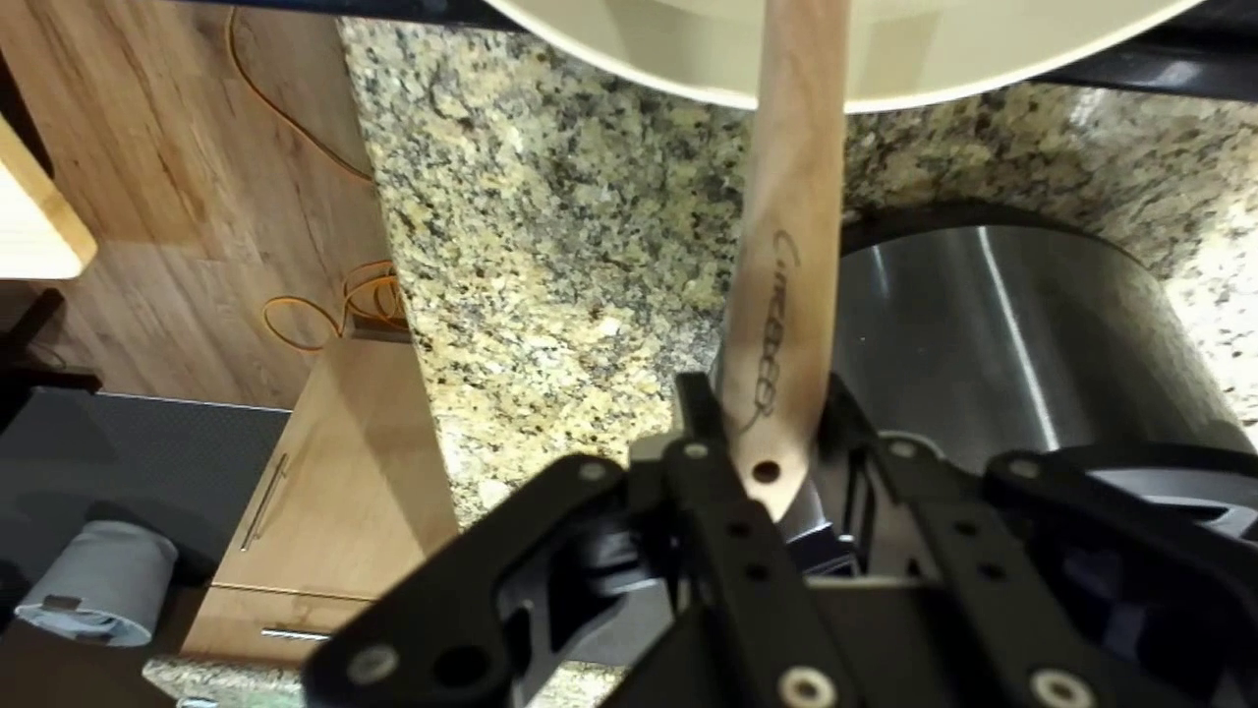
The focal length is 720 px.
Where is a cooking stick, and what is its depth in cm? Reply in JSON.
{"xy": [790, 237], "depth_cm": 14.6}
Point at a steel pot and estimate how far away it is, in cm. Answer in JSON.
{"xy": [943, 334], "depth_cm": 29.7}
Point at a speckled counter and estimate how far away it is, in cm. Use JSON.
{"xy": [559, 247], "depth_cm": 41.5}
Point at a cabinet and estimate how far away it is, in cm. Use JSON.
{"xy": [338, 473], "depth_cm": 145.7}
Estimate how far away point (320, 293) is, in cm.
173.5
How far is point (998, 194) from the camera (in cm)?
36.6
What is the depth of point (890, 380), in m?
0.29
